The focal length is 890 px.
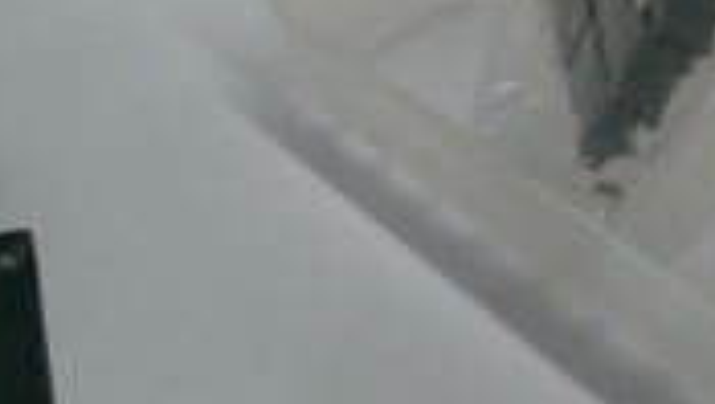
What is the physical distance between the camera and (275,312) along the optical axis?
291mm

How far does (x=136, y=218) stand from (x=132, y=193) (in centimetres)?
1.3

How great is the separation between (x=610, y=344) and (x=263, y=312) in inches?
4.36

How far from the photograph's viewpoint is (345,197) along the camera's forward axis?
12.64 inches

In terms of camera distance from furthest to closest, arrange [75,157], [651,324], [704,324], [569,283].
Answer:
[75,157] → [569,283] → [651,324] → [704,324]

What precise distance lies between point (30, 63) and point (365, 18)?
14.6 centimetres

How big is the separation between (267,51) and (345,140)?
6.6cm

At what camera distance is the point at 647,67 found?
0.811 ft

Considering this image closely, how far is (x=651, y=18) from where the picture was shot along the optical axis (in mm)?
239

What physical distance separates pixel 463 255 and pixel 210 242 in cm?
8.8

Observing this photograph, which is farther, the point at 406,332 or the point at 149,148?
the point at 149,148

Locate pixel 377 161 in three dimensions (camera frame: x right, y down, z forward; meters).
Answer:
(0.008, -0.015, 0.331)

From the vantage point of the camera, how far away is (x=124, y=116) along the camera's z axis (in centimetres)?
36.0

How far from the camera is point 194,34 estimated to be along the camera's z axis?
391mm

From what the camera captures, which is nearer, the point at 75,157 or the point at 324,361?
the point at 324,361

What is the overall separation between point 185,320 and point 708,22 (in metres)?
0.182

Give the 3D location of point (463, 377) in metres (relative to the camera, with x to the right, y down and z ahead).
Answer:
(0.032, 0.053, 0.268)

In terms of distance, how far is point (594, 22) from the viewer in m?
0.279

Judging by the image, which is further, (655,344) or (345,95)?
(345,95)

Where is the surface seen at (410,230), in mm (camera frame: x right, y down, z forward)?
(19, 10, 307)

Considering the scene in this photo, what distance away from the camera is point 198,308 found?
11.60 inches

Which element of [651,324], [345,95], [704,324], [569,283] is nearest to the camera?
[704,324]

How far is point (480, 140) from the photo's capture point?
0.861ft
